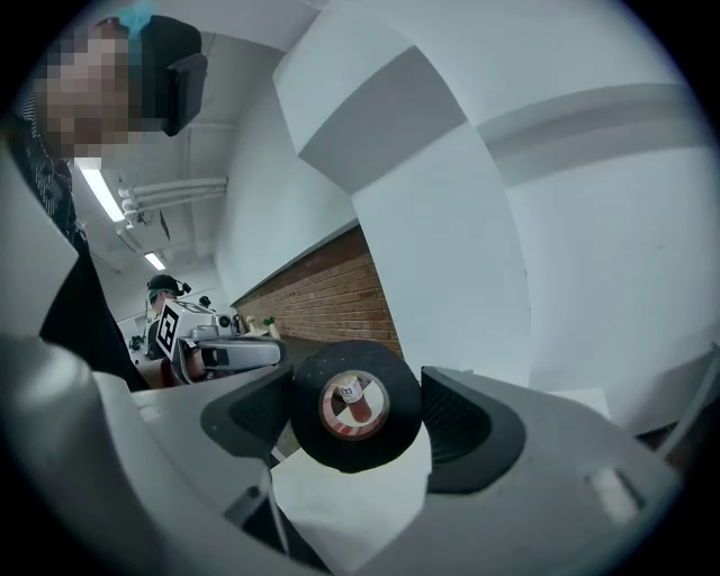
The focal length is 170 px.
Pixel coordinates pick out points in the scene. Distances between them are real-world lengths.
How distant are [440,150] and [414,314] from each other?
451 mm

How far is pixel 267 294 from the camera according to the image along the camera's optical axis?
1601 mm

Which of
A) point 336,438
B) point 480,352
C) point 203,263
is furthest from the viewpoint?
point 203,263

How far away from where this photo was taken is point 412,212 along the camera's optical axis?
16.41 inches

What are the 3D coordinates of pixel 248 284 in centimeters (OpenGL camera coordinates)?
(-117.3, 4.5, -156.5)

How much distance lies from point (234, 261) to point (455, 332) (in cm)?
217.2

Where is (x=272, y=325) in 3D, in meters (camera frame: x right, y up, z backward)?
(-0.888, -0.370, -1.561)

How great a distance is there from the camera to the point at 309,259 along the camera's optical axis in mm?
1012

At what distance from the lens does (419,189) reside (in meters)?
0.38

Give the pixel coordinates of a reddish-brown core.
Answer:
[331,422]

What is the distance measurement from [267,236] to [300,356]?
2.810ft

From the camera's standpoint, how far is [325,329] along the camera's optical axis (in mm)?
1167

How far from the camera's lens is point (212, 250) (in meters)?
2.61

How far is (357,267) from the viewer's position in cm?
82.4

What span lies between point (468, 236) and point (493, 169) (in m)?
0.16

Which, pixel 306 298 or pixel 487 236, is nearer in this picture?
pixel 487 236

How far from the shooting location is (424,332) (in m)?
0.51

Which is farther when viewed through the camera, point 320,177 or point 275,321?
point 275,321
